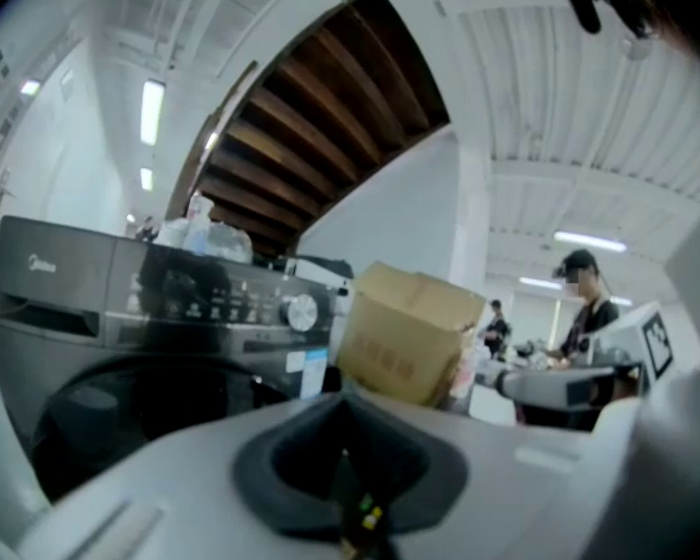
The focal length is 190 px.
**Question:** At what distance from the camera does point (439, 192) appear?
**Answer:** 1.49 m

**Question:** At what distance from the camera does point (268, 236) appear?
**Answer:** 2.11 m

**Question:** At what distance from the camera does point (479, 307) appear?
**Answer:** 1.09 m

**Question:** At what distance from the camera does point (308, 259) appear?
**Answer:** 1.40 m

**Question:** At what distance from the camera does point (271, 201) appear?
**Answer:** 1.82 m

